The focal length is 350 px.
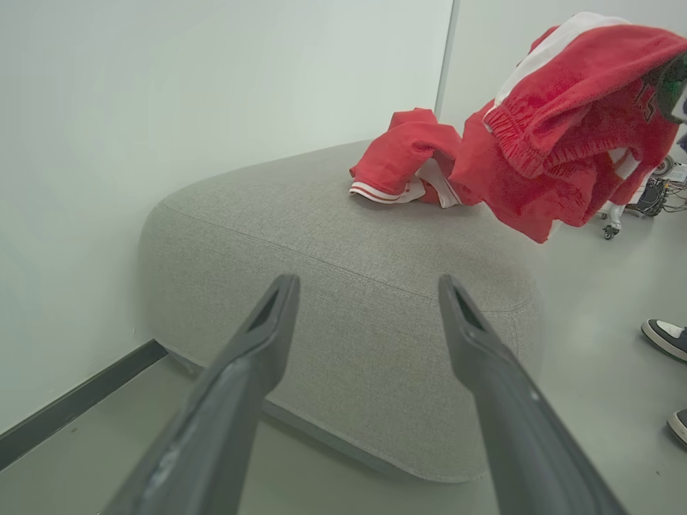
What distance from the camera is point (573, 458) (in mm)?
64

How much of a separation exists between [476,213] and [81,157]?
1.756 feet

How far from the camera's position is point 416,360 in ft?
1.14

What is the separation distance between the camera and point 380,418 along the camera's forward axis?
0.39m

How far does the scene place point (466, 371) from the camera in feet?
0.33

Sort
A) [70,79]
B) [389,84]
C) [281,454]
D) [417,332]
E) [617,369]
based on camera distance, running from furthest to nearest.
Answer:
[389,84], [617,369], [281,454], [70,79], [417,332]

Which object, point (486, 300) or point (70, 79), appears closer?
point (486, 300)

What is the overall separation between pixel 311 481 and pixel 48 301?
0.45 metres

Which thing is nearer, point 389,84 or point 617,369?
point 617,369

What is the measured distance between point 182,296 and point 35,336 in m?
0.21

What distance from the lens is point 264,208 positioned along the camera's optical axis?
460mm

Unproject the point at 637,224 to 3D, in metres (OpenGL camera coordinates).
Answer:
(1.535, 0.177, -1.692)

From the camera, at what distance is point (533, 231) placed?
305mm

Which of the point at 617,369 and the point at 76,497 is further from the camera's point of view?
the point at 617,369

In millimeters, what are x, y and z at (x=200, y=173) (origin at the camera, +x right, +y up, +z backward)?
(-254, 149, -636)

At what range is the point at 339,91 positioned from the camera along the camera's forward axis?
3.082 feet

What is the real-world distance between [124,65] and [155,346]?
0.46 m

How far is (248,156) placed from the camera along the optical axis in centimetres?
72.2

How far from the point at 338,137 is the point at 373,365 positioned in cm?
78.5

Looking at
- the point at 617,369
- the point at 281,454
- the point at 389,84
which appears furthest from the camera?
the point at 389,84

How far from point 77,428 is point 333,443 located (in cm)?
40.1

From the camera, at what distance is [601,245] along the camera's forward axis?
53.80 inches

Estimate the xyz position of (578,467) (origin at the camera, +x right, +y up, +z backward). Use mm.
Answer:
(46, -41, -62)
